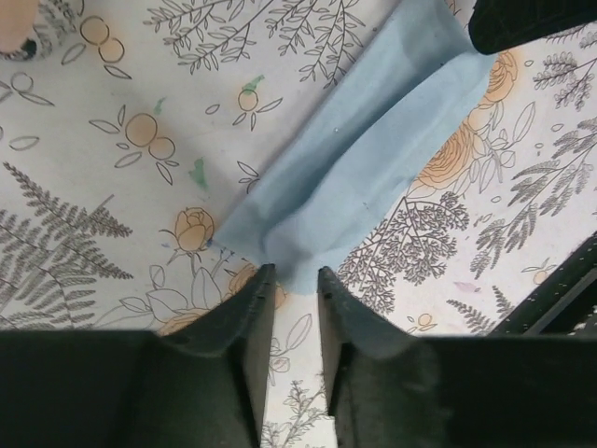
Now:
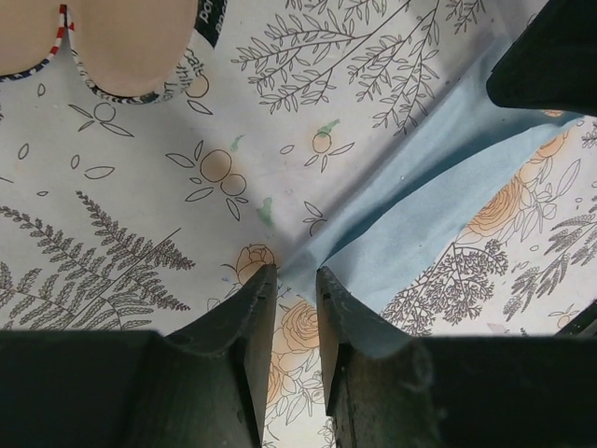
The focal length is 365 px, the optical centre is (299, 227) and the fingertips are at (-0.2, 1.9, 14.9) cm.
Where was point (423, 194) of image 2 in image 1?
[360, 147]
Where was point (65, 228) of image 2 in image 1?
out of view
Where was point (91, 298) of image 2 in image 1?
[31, 269]
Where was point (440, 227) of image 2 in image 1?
[382, 181]
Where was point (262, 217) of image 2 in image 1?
[196, 180]
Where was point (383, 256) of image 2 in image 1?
[325, 212]
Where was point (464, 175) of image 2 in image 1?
[394, 123]
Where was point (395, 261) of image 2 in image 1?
[340, 220]
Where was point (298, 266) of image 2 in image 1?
[239, 229]
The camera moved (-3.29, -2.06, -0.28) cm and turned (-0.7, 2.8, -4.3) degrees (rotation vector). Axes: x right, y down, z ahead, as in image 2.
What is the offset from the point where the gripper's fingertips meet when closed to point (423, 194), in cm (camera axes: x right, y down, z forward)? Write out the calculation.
In image 1: (360, 147)
Lens distortion: small
With the camera's turn undone = (360, 147) rotated by (0.7, -2.8, 4.3) degrees = (348, 147)
Disparity in x = 348 - 423 = -75 px
Pixels from centre = 348 - 299 = 49 px
Depth = (focal length * move right - pixels from centre * move ahead) / disparity = (365 * (-3.29) - 49 * (-0.28)) / (-75) = (-1200.85 - (-13.72)) / (-75) = -1187.13 / (-75) = 15.8 cm
Right of the camera = (x - centre x) * depth / focal length = (423 - 299) * 15.8 / 365 = 5.4 cm
Down from the camera = (y - centre y) * depth / focal length = (194 - 227) * 15.8 / 365 = -1.4 cm
Offset = (right, down, depth) - fingertips = (5.4, -1.4, 15.8) - (-0.2, 1.9, 14.9) = (5.6, -3.3, 0.9) cm
Between the fingers? no
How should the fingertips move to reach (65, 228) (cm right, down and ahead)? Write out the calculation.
In image 1: out of view, so can't triangulate
Estimated depth: about 13.1 cm
Right of the camera = (x - centre x) * depth / focal length = (65 - 299) * 13.1 / 365 = -8.4 cm
Down from the camera = (y - centre y) * depth / focal length = (228 - 227) * 13.1 / 365 = 0.0 cm
Offset = (right, down, depth) - fingertips = (-8.4, 0.0, 13.1) - (-0.2, 1.9, 14.9) = (-8.2, -1.9, -1.8) cm
Between the fingers? no
